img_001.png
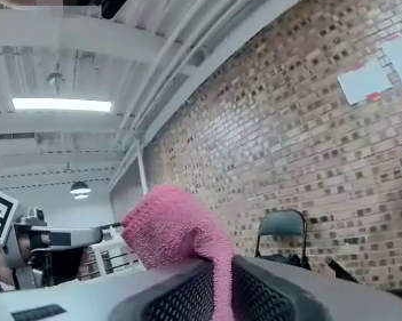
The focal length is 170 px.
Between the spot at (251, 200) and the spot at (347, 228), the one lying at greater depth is the spot at (251, 200).
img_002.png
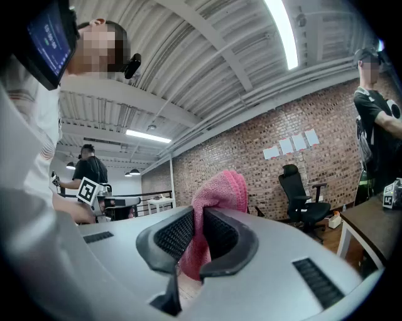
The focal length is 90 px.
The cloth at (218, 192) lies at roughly 0.09 meters from the camera.
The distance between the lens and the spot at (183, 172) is 3.49 meters.
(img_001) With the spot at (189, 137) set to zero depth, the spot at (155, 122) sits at 0.86 meters.
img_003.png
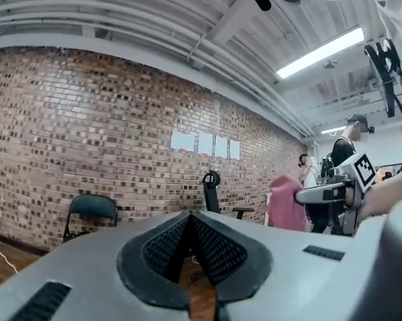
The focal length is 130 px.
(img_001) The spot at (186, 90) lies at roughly 2.32 meters from the camera.
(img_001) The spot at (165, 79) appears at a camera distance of 2.15 meters.
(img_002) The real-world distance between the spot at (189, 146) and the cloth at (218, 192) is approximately 3.38 meters.
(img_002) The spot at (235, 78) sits 1.54 meters from the camera.
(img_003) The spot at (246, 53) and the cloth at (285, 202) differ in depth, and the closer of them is the cloth at (285, 202).
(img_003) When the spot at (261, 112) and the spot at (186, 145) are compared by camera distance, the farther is the spot at (261, 112).
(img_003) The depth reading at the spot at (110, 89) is 1.05 meters.
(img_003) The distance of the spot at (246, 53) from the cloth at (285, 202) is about 2.32 meters.
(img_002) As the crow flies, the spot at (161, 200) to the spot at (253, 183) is 2.36 meters.
